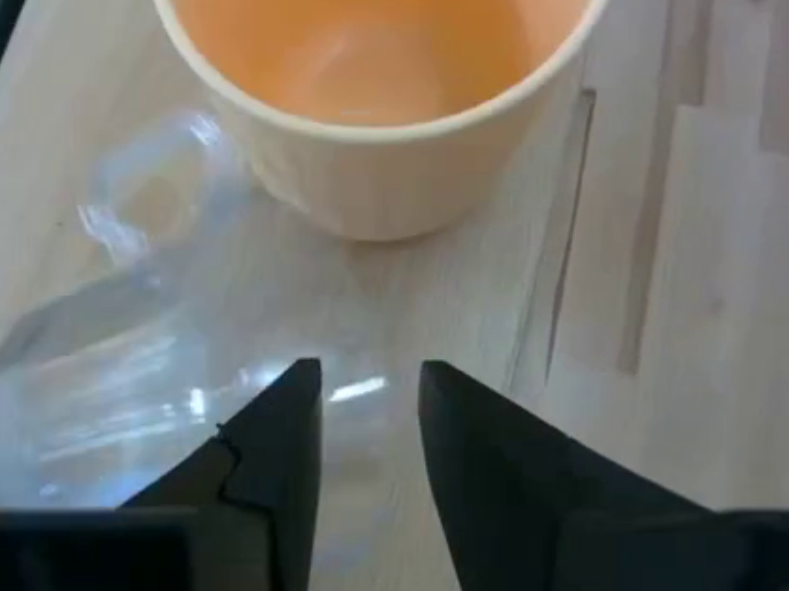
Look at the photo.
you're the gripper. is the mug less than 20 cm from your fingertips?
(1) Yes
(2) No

1

